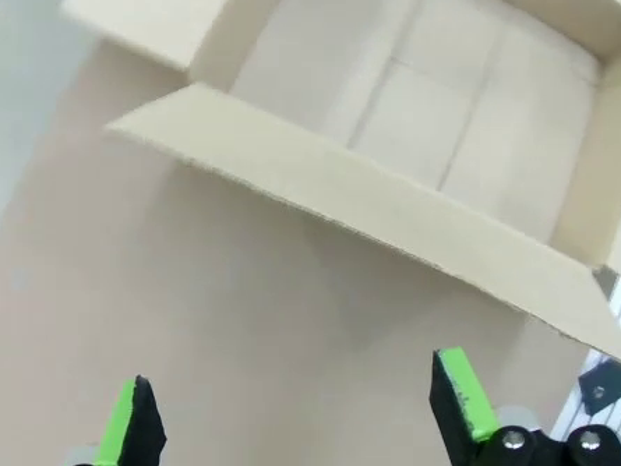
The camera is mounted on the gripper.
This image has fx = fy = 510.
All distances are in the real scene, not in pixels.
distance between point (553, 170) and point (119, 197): 42 cm
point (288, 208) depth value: 46 cm
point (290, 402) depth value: 45 cm
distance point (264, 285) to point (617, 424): 56 cm
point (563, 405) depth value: 45 cm
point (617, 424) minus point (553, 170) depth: 13 cm
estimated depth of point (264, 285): 45 cm
